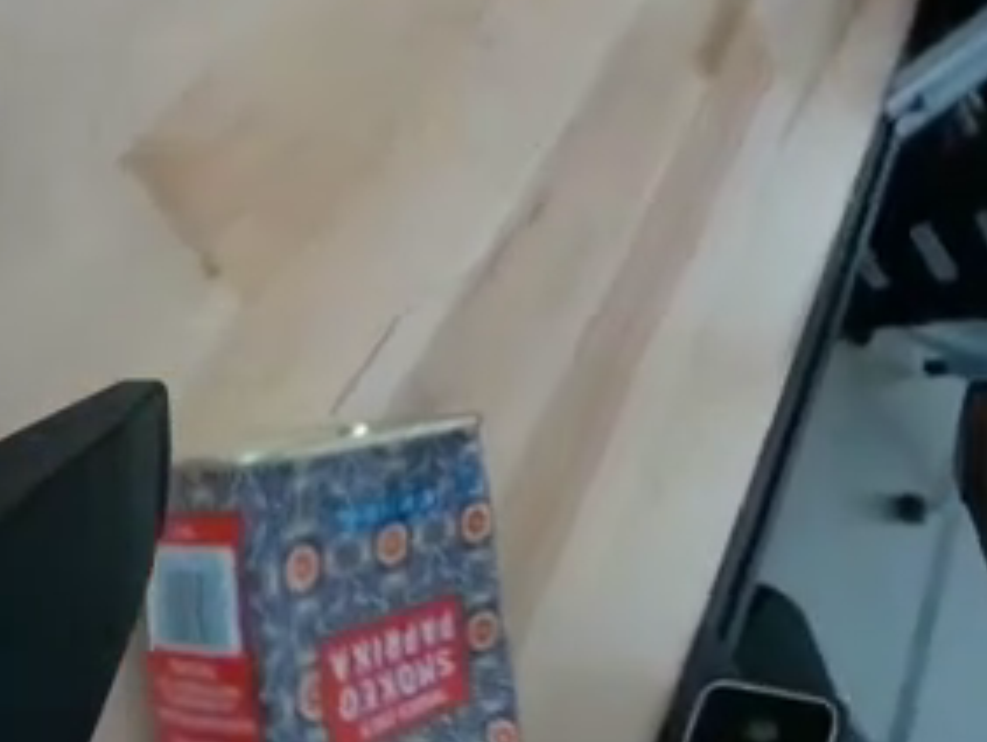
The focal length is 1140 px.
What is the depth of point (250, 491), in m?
0.198
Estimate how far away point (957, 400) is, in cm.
253.2
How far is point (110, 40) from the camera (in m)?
0.244
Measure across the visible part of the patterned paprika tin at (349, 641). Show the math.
Physical span ≈ 7.1 cm
Edge pixels: (151, 663), (503, 624)
Span in pixels = √((503 − 151)² + (663 − 624)²) = 354 px
